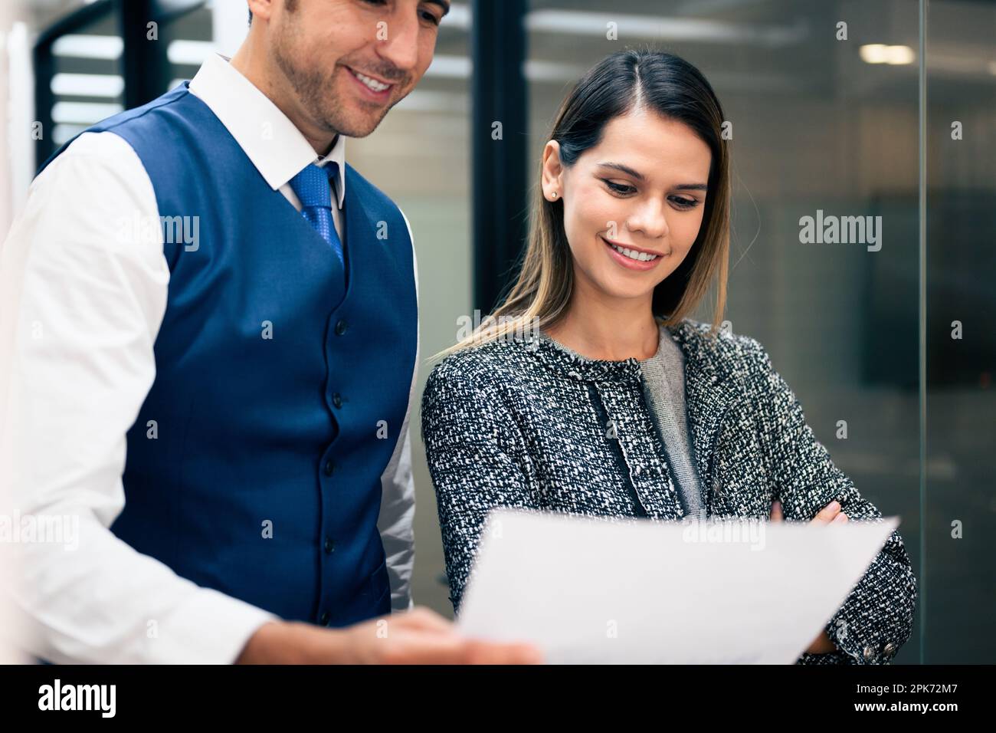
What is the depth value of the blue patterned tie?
1.26 meters
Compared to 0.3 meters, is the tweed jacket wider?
yes
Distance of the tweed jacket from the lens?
1.32 meters
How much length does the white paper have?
0.25 meters
